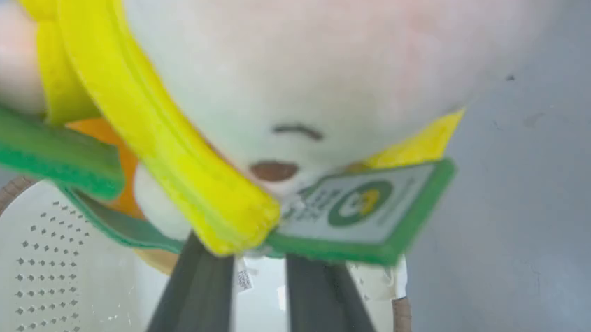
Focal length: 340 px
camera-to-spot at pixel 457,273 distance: 43.5cm
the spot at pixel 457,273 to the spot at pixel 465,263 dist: 1.7cm
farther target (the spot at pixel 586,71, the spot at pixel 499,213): the spot at pixel 586,71
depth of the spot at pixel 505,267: 44.7cm
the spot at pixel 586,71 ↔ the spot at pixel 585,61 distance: 2.0cm
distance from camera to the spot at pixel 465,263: 44.1cm
